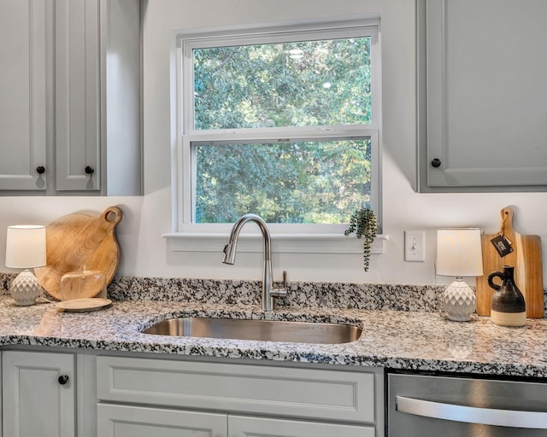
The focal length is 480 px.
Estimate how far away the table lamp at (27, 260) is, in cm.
218.8
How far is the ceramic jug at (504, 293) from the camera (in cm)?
172.9
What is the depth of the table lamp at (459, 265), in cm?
184.5
